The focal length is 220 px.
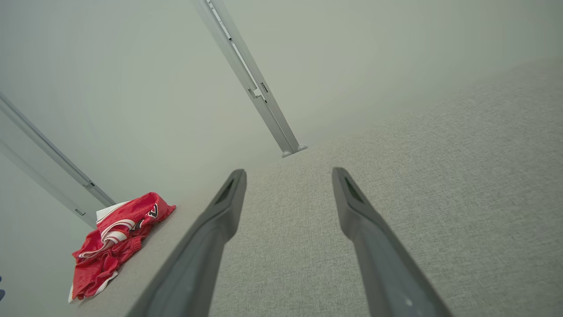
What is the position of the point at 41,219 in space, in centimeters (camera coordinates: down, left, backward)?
(21.6, 84.9, -72.6)

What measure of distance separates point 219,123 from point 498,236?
779mm

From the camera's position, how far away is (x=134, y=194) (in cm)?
108.4

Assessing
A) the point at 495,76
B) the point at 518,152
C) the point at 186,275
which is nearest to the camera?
the point at 186,275

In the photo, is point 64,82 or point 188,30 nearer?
point 188,30

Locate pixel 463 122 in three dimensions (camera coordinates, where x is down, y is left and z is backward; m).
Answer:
(-0.052, -0.260, -0.301)

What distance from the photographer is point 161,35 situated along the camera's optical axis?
0.667m

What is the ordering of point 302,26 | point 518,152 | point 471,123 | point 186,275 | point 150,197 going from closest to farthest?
point 186,275 → point 518,152 → point 471,123 → point 150,197 → point 302,26

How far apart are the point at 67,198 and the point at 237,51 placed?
866mm

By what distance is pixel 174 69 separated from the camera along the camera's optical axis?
0.721 metres

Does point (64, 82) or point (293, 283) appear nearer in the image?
point (293, 283)

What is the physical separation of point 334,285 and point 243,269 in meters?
0.125

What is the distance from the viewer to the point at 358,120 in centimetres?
72.8

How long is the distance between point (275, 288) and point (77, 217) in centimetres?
98.5

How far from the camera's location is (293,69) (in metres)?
0.674

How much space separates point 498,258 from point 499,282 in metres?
0.020

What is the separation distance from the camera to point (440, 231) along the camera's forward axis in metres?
0.198

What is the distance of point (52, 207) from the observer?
30.06 inches

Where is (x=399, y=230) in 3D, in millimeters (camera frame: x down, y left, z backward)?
(73, -120, -219)

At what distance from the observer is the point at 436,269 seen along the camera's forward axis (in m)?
0.178

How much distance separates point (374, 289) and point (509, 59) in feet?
2.820

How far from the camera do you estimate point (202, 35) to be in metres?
0.655

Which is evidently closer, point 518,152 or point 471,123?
point 518,152
